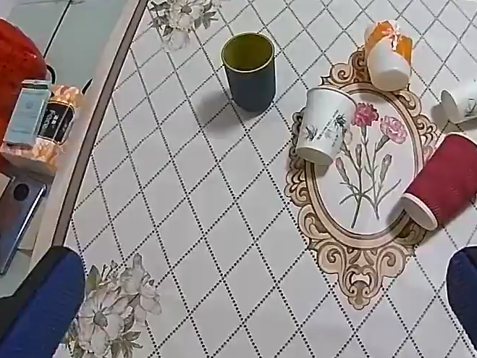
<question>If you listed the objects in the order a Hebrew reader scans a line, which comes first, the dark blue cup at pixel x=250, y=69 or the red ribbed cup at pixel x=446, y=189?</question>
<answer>the red ribbed cup</answer>
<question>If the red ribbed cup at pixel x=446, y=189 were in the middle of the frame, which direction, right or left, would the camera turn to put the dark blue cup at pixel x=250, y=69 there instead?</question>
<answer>left</answer>
